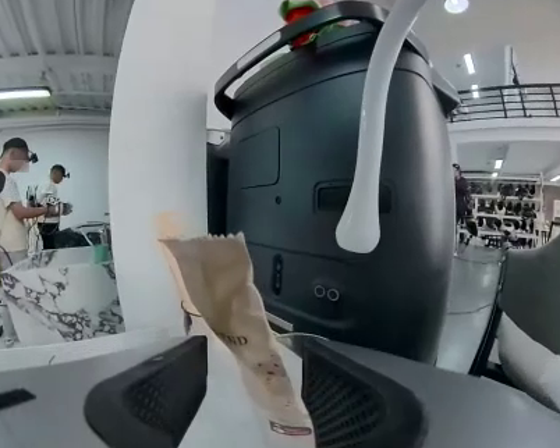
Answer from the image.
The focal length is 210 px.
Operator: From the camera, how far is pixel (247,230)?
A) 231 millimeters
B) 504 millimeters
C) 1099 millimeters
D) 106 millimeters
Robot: B) 504 millimeters
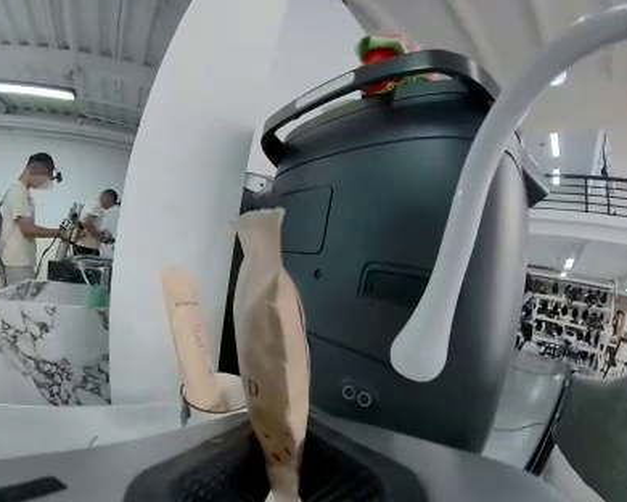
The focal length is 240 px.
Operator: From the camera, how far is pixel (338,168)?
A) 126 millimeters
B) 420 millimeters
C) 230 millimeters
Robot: B) 420 millimeters
